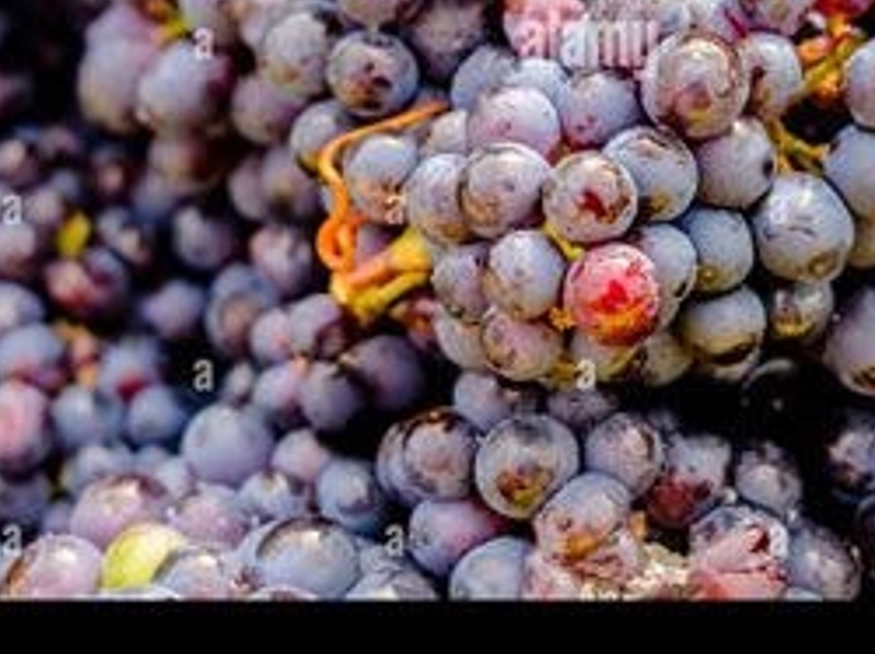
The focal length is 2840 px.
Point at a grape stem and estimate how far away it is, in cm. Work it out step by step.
Position in the image: (337, 187)
Endpoints: (320, 260), (400, 113)
Apparent size = sqrt((400 - 320)^2 + (260 - 113)^2) = 167 px
Actual size: about 2.2 cm
Depth = focal length * actual size / apparent size = 2840 * 2.2 / 167 = 37.4 cm
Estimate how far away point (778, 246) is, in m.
0.343
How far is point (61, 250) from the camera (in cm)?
42.5
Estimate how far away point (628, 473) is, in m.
0.349
